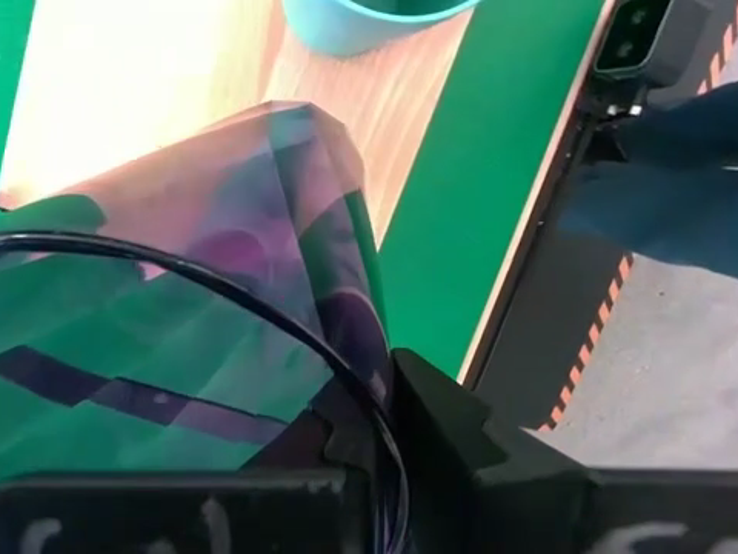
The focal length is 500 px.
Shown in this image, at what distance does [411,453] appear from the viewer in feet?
0.27

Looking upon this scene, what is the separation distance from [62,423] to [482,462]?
103 mm

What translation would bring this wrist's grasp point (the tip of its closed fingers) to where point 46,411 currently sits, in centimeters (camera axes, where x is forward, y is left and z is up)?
(0.3, 8.0, -1.2)

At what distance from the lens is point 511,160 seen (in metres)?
0.34

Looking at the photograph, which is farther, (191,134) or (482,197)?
(482,197)

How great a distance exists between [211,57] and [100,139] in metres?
0.07

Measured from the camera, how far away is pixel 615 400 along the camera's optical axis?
60.38 inches

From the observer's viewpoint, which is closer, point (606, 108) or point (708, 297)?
point (606, 108)

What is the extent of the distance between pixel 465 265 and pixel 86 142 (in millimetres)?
244

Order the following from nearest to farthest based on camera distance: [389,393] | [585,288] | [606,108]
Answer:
[389,393]
[606,108]
[585,288]

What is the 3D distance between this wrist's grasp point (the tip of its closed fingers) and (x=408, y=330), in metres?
0.25

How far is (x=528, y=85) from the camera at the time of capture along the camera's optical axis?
0.33 meters

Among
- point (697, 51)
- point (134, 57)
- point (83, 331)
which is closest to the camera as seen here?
point (83, 331)

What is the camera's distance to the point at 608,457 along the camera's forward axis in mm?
1599

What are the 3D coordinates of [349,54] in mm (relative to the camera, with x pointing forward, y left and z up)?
(249, 10, 111)

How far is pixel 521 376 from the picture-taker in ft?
4.55

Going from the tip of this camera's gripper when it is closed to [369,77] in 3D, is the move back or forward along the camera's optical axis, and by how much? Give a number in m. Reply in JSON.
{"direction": "forward", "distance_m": 0.151}

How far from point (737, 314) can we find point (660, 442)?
455 mm

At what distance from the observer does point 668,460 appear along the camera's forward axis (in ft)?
5.44

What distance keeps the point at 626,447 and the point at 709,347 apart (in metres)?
0.39

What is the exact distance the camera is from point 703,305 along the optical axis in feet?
4.91

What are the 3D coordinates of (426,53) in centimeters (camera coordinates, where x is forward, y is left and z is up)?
(26.2, -3.0, 11.6)

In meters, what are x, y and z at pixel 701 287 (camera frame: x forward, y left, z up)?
(1.472, -0.948, -0.029)

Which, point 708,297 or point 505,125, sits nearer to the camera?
point 505,125

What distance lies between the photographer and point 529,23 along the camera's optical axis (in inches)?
12.38

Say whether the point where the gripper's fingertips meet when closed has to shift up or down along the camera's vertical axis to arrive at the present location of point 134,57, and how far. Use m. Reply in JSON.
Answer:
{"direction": "up", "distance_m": 0.127}

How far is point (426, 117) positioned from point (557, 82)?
0.12 m
